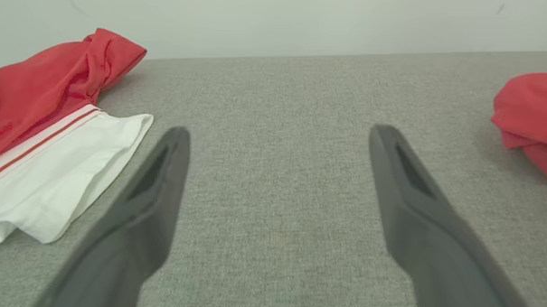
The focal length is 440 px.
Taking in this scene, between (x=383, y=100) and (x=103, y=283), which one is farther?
(x=383, y=100)

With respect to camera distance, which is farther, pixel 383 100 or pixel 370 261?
pixel 383 100

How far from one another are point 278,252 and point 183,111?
6.54 inches

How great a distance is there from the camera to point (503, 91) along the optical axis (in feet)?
0.847

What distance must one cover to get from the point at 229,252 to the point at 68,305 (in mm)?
171

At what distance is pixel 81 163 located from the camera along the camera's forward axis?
28.4 cm

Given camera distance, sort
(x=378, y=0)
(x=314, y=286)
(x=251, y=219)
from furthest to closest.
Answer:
(x=378, y=0) > (x=251, y=219) > (x=314, y=286)

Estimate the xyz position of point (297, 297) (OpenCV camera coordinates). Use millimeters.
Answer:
(11, 68, 212)

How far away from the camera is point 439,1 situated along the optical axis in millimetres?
570

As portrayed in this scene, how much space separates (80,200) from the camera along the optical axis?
257 millimetres

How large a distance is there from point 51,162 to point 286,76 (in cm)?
20.6

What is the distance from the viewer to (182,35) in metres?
0.606

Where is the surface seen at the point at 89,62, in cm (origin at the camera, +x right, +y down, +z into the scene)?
(-15.6, -7.8, 37.1)

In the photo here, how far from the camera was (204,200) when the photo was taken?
26.5 centimetres

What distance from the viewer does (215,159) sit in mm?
296

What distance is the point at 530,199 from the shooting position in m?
0.248

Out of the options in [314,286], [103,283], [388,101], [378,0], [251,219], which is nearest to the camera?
[103,283]

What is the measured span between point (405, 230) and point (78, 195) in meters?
0.222

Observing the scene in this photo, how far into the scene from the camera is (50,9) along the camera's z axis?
0.590 m

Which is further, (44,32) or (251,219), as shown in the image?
(44,32)

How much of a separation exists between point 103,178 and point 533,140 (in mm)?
259

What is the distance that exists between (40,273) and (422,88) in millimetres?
303

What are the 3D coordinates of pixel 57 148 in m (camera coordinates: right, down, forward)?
(-0.156, -0.004, 0.318)
